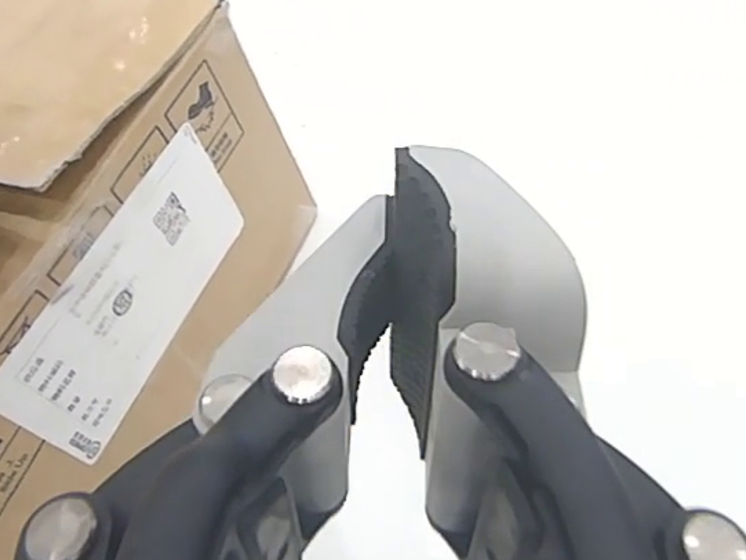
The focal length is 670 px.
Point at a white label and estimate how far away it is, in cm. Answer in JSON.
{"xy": [124, 284], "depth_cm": 26.8}
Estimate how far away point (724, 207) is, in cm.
36.9
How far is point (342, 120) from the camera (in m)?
0.456
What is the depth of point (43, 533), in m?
0.069
